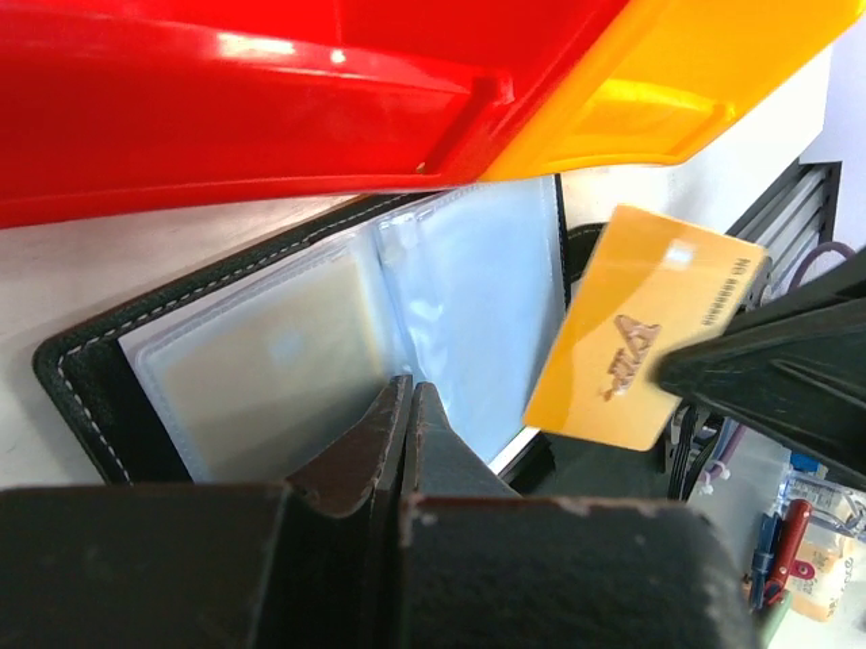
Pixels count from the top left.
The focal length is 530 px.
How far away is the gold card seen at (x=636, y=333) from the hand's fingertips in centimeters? About 8.4 centimeters
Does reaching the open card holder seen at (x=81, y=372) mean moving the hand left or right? Left
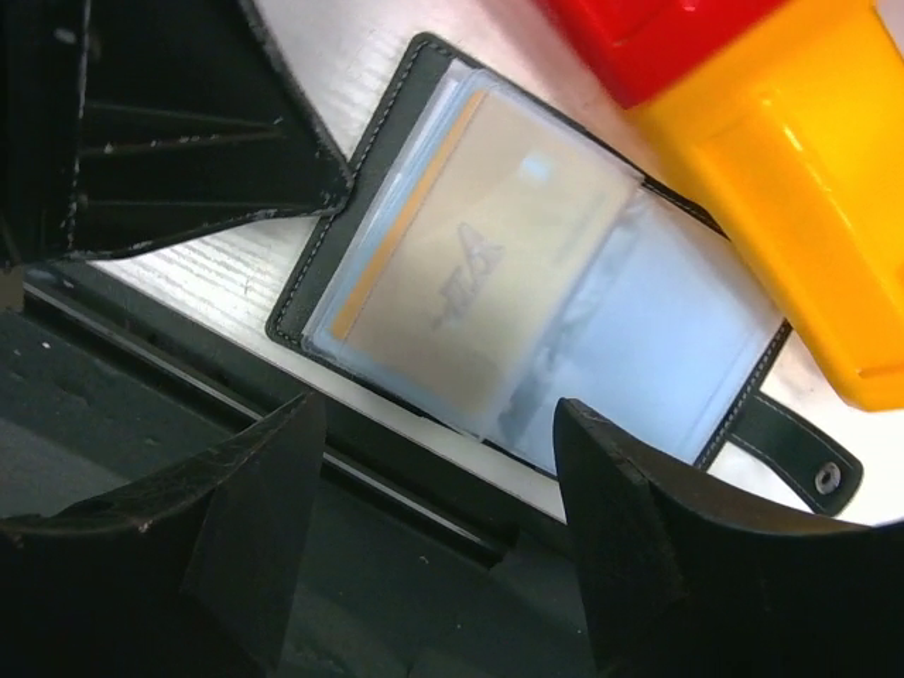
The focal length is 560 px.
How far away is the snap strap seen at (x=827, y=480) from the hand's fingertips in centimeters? About 12.5 centimeters
